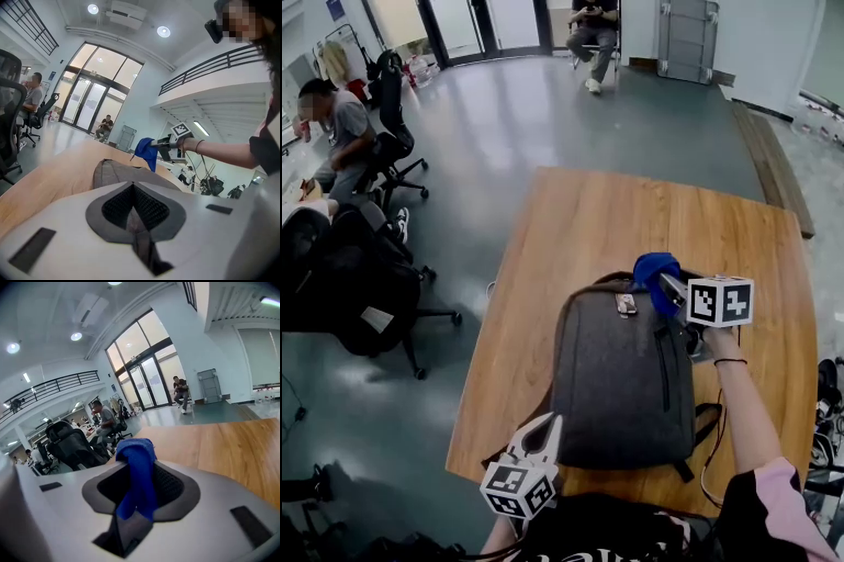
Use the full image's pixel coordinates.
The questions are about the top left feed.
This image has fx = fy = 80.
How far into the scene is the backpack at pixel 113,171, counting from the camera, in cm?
Depth: 24.2 centimeters.

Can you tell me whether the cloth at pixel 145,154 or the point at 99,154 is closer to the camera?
the cloth at pixel 145,154

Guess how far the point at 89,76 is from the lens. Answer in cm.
I'd say 297.8 centimeters.

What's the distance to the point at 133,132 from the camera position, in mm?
Depth: 3796 millimeters.

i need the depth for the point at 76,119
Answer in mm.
Roughly 3181 millimeters.

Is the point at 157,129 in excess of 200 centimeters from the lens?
yes

